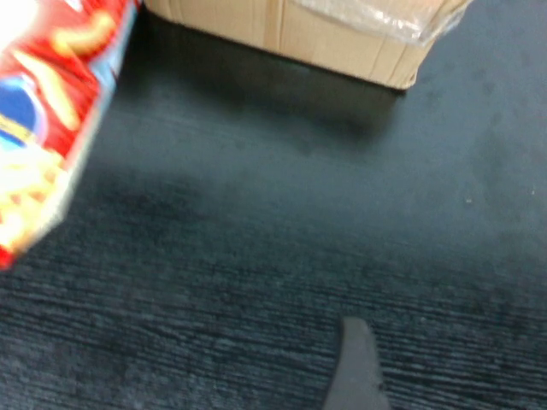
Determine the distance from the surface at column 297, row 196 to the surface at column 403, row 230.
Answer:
approx. 10.6 centimeters
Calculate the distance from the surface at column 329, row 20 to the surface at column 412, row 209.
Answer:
approx. 19.2 centimeters
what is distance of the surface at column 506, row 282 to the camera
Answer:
approx. 49.0 centimeters
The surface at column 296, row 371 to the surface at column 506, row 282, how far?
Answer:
approx. 21.4 centimeters
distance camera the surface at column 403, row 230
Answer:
approx. 49.7 centimeters
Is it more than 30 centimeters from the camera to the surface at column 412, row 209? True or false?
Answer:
true
